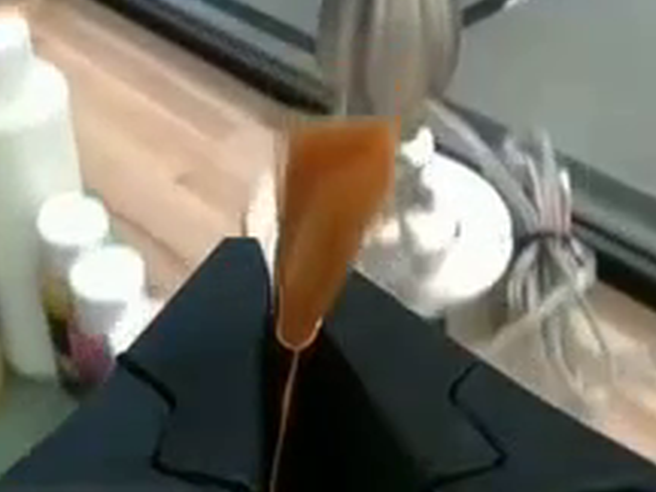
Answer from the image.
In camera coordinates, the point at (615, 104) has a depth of 88.7 inches.
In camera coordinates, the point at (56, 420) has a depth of 16.5 inches.
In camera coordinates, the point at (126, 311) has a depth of 13.1 inches.
